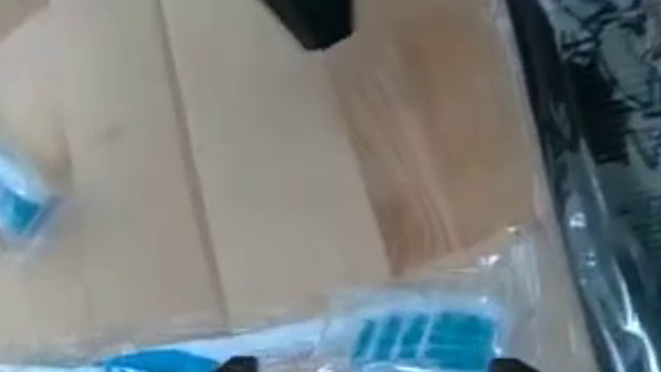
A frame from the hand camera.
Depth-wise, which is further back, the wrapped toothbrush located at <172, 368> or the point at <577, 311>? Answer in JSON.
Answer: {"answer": "wrapped toothbrush located at <172, 368>"}
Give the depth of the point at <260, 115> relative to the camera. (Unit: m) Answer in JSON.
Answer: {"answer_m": 0.198}
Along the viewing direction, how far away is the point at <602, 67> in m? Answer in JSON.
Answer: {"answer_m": 0.159}
